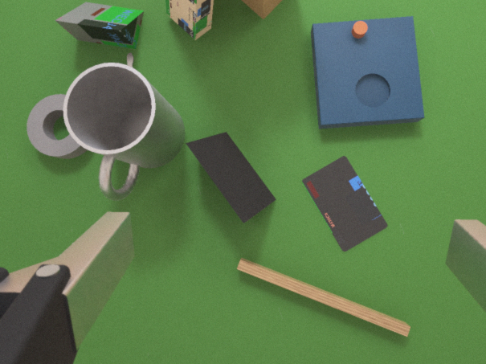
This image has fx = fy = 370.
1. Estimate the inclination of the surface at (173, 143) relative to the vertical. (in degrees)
0 deg
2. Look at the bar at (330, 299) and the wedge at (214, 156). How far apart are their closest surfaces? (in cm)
4 cm
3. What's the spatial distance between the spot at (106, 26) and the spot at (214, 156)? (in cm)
17 cm
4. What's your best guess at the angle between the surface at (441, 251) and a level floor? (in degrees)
0 deg
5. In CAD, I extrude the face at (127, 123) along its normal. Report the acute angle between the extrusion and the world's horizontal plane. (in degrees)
90 deg
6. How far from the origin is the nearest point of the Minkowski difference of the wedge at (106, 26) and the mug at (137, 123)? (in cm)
6 cm
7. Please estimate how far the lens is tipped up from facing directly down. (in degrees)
6 deg
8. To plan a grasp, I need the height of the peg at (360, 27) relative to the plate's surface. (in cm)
1 cm
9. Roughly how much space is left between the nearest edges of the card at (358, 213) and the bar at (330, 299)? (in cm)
4 cm
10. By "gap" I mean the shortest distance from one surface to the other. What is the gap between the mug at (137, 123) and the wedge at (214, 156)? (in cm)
2 cm
